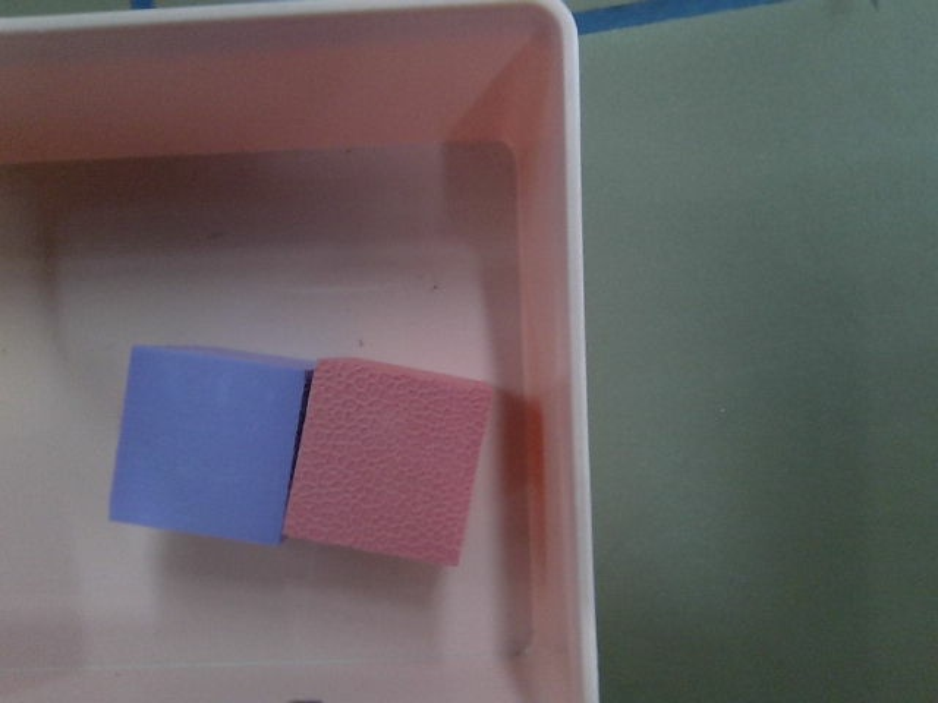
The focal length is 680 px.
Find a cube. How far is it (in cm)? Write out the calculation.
Location: (207, 450)
Edge pixels: (196, 534), (223, 350)
Size in pixels = sqrt((223 - 196)^2 + (534 - 350)^2) = 186 px
Actual size: about 6.4 cm
Depth = focal length * actual size / size in pixels = 680 * 6.4 / 186 = 23.4 cm
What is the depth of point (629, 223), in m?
0.292
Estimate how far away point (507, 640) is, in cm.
29.2
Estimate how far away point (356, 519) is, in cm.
23.1
